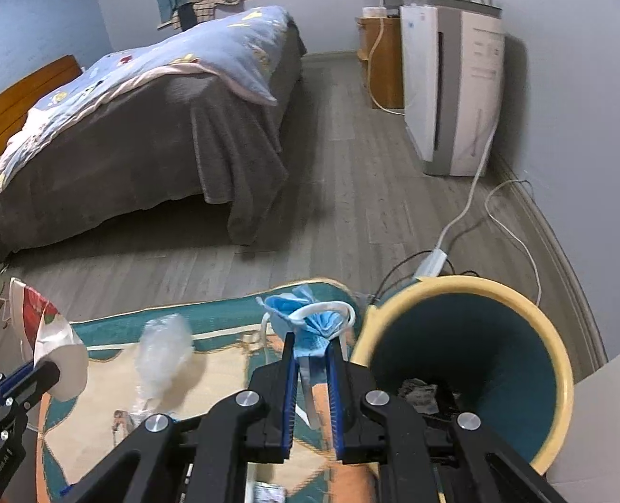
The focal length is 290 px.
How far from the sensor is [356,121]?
1.270 metres

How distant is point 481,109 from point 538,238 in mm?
413

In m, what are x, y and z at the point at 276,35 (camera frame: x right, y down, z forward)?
(-0.149, -0.958, 1.024)

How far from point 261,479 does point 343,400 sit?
0.239 meters

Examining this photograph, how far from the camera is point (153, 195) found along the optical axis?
29.56 inches

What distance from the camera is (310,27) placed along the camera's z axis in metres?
2.327

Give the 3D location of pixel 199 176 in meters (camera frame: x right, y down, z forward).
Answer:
(-0.280, -0.194, 0.693)

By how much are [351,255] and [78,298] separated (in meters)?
0.920

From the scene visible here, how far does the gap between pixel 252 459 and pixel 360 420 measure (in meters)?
0.030

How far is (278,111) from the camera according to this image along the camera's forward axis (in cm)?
108.9

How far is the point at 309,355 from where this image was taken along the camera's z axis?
97mm

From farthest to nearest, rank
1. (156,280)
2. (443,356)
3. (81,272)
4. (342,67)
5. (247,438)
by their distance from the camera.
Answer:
(342,67)
(81,272)
(156,280)
(443,356)
(247,438)

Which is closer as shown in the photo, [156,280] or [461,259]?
[461,259]

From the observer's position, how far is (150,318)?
370 mm

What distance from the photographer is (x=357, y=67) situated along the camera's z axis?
6.971ft

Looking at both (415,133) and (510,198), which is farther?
(415,133)

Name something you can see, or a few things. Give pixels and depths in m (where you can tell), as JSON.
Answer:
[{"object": "mask", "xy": [311, 318], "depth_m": 0.106}, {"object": "wrapper", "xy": [43, 337]}, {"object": "floor", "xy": [340, 190], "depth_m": 0.907}, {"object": "clear plastic bag", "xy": [164, 351]}]

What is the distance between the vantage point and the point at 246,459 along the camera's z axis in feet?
0.189
